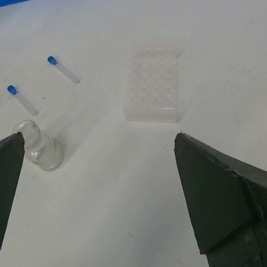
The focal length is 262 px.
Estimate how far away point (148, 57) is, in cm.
46.6
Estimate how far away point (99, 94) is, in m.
0.448
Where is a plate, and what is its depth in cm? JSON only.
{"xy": [153, 83], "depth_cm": 43.6}
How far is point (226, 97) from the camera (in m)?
0.395
